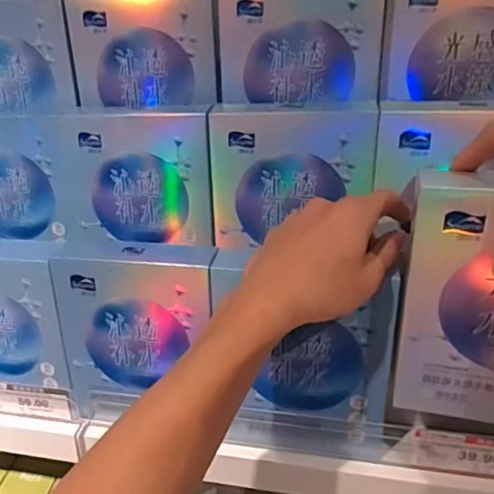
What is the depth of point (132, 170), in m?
0.506
